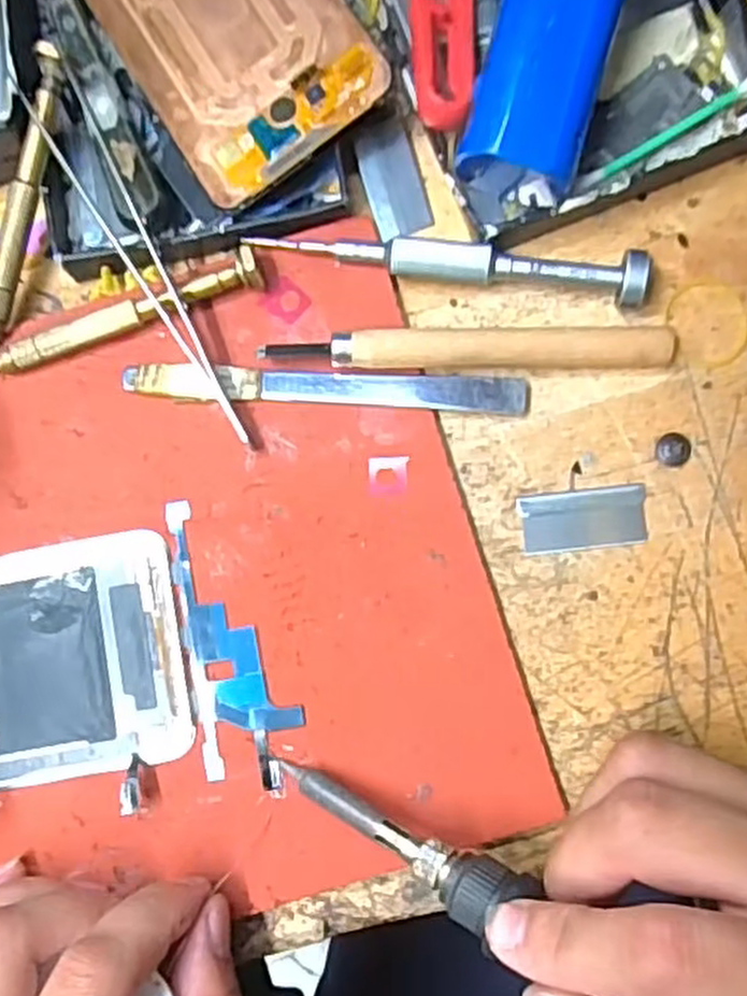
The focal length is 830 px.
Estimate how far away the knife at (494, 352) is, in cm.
26.1
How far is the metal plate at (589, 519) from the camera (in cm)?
26.3
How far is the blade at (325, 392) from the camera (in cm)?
26.6
